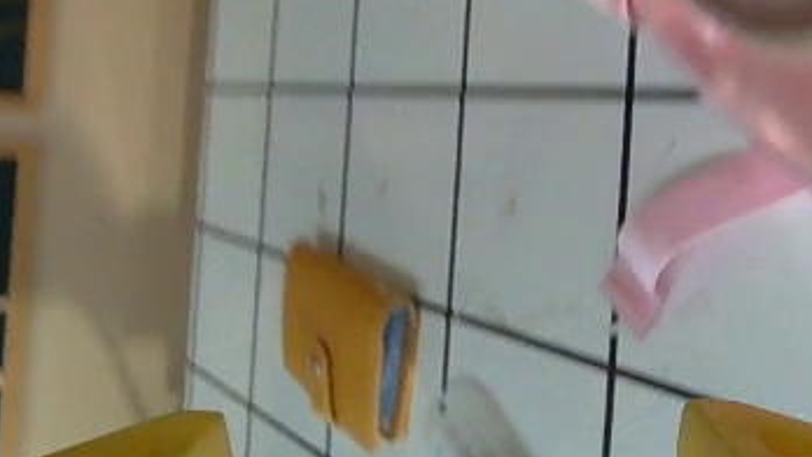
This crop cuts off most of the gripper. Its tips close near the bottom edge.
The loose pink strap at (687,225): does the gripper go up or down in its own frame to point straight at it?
down
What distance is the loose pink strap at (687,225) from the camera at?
30.8 centimetres
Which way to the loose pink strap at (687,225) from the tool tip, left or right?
right
